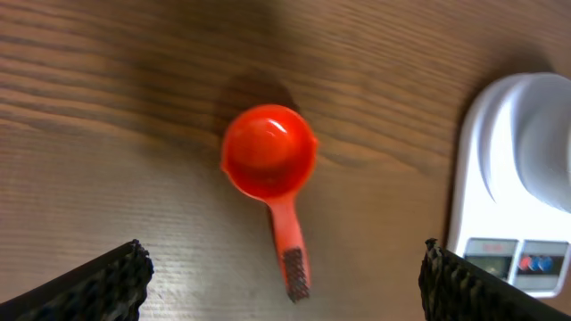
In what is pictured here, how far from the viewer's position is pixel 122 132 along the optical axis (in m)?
0.196

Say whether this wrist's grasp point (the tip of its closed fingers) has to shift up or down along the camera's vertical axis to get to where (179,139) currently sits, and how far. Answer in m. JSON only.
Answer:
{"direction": "up", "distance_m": 0.049}

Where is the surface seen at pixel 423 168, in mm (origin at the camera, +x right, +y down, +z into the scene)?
(127, 8, 270)

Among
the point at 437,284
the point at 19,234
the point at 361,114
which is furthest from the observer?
the point at 361,114

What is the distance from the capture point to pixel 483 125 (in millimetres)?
256

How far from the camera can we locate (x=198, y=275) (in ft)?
0.700

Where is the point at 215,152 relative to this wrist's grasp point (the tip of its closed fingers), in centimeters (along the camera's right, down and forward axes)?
(-5.3, -4.0, 12.0)

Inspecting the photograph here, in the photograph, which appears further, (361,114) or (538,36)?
(538,36)

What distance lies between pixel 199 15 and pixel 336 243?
20.9 cm

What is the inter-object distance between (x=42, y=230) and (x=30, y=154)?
1.93 inches

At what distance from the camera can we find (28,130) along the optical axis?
0.181 m

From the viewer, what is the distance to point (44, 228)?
18.4 centimetres

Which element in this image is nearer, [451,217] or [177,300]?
[177,300]

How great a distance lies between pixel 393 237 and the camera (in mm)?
262

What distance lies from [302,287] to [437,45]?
0.250 m

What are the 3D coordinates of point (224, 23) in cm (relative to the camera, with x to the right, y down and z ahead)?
(-4.7, -10.2, 21.4)

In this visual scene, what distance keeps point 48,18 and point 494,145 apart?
346 mm

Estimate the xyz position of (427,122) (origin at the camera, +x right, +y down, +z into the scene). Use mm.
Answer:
(131, -36, 270)

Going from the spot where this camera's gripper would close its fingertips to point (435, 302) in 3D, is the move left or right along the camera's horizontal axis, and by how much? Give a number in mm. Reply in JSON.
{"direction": "right", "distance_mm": 48}

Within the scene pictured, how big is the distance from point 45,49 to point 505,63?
398 millimetres

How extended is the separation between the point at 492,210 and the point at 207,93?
27.1 centimetres

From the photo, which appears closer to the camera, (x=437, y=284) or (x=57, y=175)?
(x=437, y=284)

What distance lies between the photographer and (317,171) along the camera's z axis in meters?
0.239

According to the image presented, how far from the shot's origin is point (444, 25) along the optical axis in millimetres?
274

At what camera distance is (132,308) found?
0.092 metres

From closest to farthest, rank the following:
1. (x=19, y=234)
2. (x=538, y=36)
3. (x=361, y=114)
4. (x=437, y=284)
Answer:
1. (x=437, y=284)
2. (x=19, y=234)
3. (x=361, y=114)
4. (x=538, y=36)

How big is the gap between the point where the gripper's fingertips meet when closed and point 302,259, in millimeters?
134
